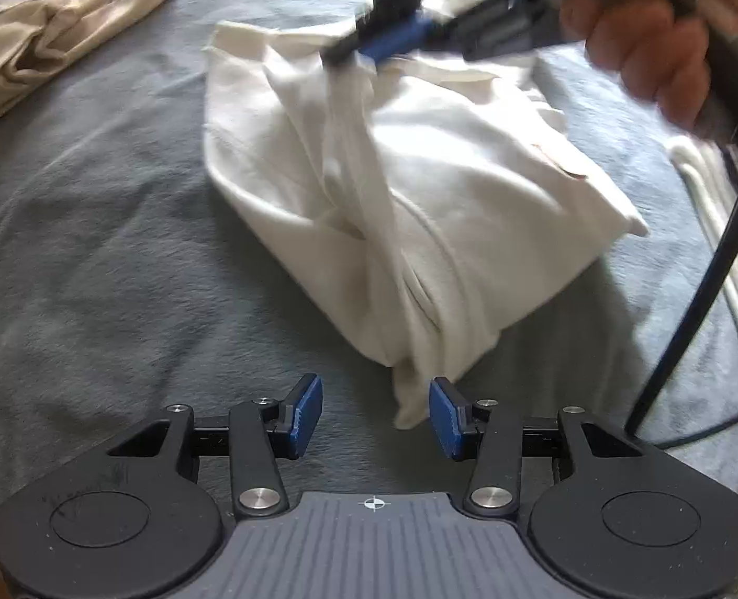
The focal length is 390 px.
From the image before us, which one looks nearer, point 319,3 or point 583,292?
point 583,292

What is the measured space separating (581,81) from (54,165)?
0.56 m

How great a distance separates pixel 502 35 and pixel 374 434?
0.697 feet

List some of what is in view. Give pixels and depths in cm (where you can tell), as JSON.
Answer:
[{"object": "grey bed cover", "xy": [87, 262], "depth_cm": 21.8}, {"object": "black cable", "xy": [730, 241]}, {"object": "white sweatshirt", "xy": [427, 184]}]

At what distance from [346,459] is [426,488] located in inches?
1.91

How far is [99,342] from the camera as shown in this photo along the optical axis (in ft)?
0.68

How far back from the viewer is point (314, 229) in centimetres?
20.7

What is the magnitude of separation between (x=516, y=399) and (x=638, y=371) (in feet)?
0.41

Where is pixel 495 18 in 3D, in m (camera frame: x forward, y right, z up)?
(0.129, 0.053, 0.119)

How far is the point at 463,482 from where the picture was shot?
0.673 ft

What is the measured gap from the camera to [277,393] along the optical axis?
0.705 feet

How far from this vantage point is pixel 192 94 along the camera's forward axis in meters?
0.27

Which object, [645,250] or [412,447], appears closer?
[412,447]

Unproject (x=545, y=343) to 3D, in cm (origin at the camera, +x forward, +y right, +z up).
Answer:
(24.8, 11.9, -3.0)

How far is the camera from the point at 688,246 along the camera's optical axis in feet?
1.07

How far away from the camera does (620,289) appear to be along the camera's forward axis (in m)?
0.28

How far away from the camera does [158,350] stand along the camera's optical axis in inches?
8.33

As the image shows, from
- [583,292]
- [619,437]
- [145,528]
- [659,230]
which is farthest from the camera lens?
[659,230]
